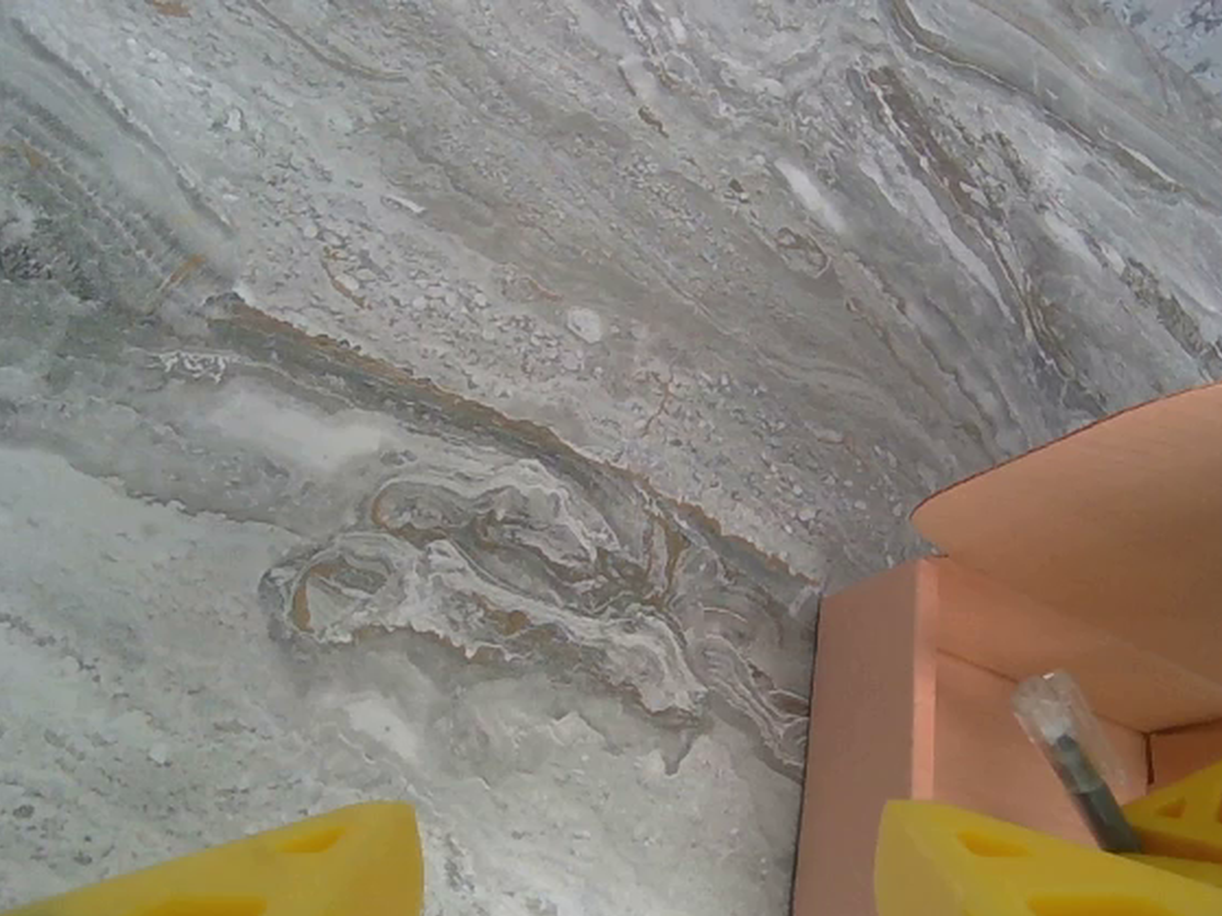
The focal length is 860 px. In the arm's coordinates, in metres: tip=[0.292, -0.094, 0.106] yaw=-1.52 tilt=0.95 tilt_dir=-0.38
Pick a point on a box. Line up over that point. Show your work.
Box: pixel (1142, 556)
Where the gripper would land: (410, 858)
Offset right in the picture ≈ 0.131 m
Offset up in the picture ≈ 0.061 m
Picture right, in the arm's axes = (cos(yaw), sin(yaw)) = (cos(-1.52), sin(-1.52)) = (0.051, -0.999)
Picture up, in the arm's axes = (-sin(yaw), cos(yaw)) = (0.999, 0.051)
Move = offset right · picture right + offset up · picture up = 0.131 · (0.051, -0.999) + 0.061 · (0.999, 0.051) = (0.068, -0.128) m
Target = tip + move = (0.292, -0.094) + (0.068, -0.128) = (0.360, -0.222) m
Length of the move = √(0.068² + (-0.128)²) = 0.145 m
Lined up before the move (within 0.02 m)? 0.145 ≥ 0.02, so no
